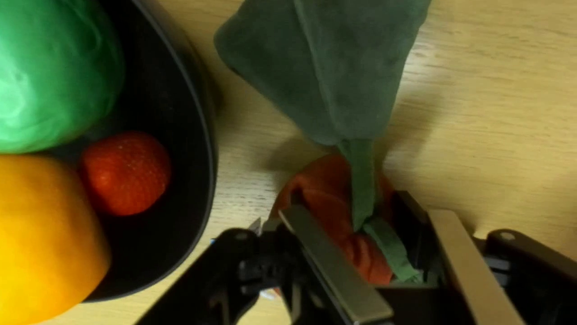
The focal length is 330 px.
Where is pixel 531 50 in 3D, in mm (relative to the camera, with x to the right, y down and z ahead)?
(116, -55, 159)

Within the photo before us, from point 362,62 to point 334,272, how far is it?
0.311 feet

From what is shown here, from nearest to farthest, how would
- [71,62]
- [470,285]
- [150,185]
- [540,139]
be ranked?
1. [470,285]
2. [71,62]
3. [150,185]
4. [540,139]

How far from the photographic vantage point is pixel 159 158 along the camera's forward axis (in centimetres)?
16.1

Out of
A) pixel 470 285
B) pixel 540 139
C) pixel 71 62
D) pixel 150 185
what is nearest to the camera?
pixel 470 285

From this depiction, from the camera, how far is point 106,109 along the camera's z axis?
0.140 metres

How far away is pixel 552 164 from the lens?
185 millimetres

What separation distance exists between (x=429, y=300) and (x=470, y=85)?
0.403 feet

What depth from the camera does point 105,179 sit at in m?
0.147

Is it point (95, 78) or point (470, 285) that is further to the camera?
point (95, 78)

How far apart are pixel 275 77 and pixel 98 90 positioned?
0.075 m

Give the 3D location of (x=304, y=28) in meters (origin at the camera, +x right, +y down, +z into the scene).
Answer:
(0.006, -0.061, 0.148)

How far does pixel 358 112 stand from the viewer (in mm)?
152

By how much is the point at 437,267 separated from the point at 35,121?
15.0cm

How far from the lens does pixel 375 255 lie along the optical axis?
14.3 cm

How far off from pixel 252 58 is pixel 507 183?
161 mm

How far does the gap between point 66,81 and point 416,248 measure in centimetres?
15.0

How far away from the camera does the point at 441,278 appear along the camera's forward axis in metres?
0.104

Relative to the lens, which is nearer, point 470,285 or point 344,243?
point 470,285

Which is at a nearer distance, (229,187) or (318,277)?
(318,277)

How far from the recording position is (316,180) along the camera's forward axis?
0.498ft

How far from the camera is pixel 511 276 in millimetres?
115

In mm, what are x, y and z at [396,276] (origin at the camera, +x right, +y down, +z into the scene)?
(46, 48, 143)
